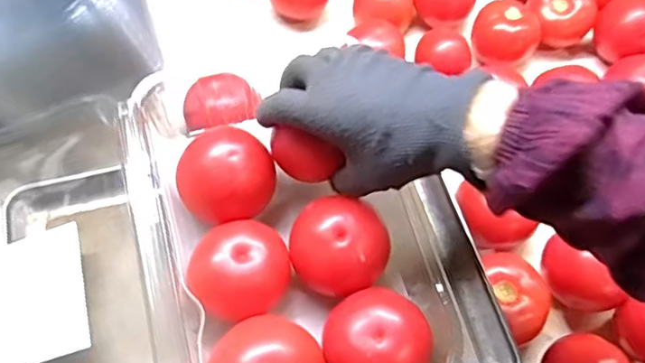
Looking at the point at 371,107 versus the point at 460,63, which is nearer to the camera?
the point at 371,107

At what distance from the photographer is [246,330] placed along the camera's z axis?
1.227 ft

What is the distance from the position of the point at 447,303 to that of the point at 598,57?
17.81 inches

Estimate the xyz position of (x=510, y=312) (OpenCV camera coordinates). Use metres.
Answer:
(0.153, 0.108, 0.482)

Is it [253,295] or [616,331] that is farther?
[616,331]

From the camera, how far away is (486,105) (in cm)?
33.8

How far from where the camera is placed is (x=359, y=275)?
1.284 ft

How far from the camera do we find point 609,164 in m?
0.304

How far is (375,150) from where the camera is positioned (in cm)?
35.7

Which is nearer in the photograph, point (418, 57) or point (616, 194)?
point (616, 194)

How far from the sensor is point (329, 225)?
15.33 inches

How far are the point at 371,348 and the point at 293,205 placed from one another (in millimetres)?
140

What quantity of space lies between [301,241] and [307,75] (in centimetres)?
11.0

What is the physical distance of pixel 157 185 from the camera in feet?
1.322

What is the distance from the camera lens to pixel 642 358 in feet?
1.649

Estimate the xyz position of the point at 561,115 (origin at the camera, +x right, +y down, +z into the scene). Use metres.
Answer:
(0.123, -0.034, 0.307)

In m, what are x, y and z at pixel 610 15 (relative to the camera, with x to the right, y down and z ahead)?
(0.321, -0.184, 0.669)

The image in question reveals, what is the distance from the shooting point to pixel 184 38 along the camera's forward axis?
708 millimetres

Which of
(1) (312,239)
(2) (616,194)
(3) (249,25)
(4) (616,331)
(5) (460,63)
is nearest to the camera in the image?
(2) (616,194)

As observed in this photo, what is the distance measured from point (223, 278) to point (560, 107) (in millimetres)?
225

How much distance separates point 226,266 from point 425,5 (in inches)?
17.25

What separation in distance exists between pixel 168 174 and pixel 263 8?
360mm

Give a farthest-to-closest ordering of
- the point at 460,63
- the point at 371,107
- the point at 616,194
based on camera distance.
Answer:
the point at 460,63
the point at 371,107
the point at 616,194
